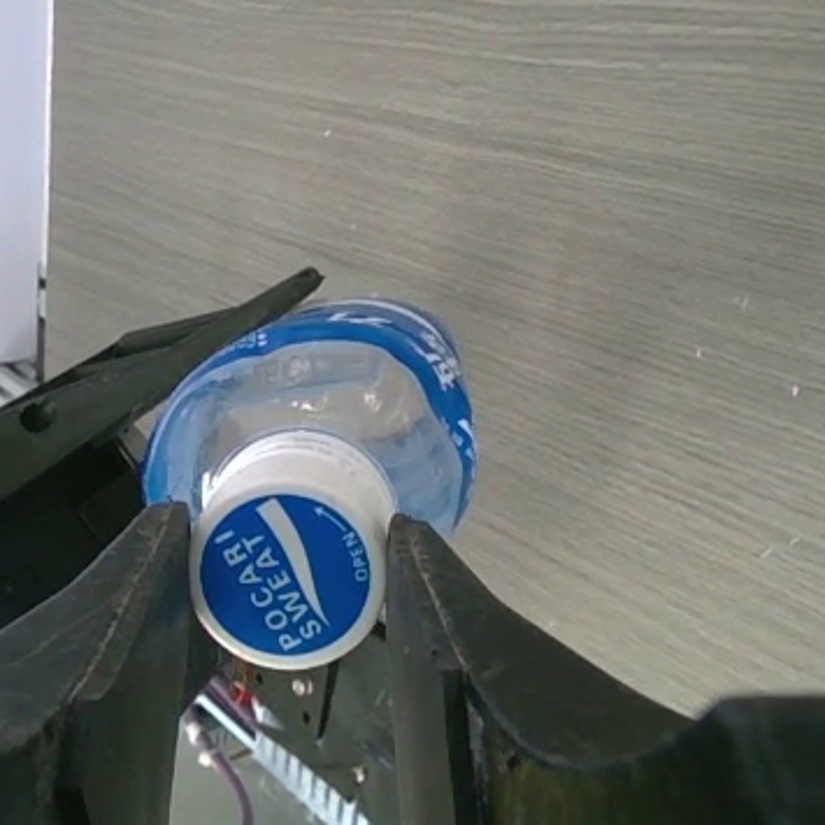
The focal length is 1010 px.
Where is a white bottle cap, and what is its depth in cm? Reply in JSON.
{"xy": [291, 526], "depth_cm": 14.1}
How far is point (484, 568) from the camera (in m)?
0.435
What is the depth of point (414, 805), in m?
0.110
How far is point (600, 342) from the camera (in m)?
0.372
